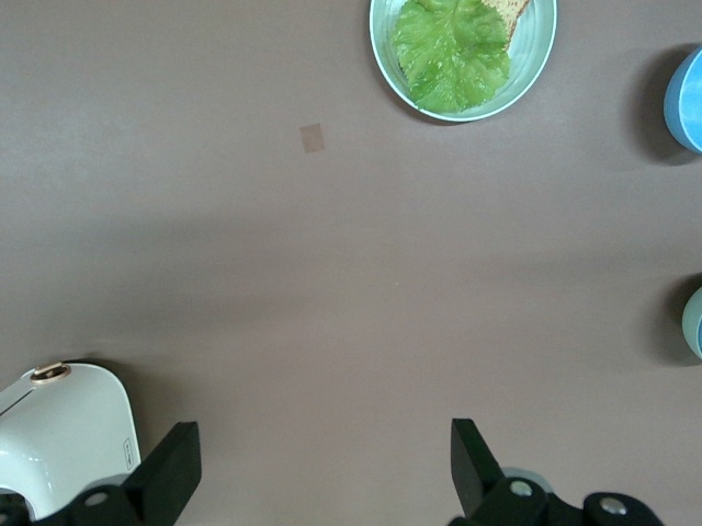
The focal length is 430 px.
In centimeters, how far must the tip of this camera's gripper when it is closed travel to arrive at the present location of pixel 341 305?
37.2

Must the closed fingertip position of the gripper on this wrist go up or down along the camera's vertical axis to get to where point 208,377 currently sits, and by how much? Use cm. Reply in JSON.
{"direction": "down", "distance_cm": 8.1}

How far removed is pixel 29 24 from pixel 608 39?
2.063 feet

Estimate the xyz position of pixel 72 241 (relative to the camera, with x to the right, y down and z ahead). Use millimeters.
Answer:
(-334, -31, 500)

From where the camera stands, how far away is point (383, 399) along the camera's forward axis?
0.570m

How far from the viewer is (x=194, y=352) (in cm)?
54.2

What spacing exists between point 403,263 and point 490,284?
0.116m

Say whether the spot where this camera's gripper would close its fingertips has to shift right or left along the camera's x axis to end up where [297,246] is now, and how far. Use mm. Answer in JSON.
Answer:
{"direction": "left", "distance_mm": 58}

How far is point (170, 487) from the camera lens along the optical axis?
12.6 cm

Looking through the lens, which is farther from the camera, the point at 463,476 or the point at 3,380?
the point at 3,380

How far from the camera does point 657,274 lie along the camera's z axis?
54.4 cm

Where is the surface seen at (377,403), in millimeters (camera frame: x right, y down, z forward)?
(32, 183, 571)

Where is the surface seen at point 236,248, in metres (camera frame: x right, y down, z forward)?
(-0.142, -0.024, 0.512)

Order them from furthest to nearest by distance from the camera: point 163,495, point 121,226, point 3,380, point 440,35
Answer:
point 3,380 → point 121,226 → point 440,35 → point 163,495

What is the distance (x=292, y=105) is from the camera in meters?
0.477

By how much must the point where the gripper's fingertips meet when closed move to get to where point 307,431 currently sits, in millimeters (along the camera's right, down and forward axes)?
(-53, 161, 413)

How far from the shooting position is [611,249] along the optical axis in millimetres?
533

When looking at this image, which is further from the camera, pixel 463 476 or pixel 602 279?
pixel 602 279

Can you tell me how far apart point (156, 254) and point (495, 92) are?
435mm

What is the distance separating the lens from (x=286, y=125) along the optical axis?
48.1cm

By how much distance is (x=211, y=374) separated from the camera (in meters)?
0.551

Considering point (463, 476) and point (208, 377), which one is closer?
point (463, 476)

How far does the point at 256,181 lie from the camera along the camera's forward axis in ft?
1.621

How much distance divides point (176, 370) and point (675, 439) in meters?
0.704

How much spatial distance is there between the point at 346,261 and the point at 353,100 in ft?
0.613

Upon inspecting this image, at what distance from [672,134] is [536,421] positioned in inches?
15.64

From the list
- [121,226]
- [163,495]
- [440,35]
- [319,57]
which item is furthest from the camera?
[121,226]
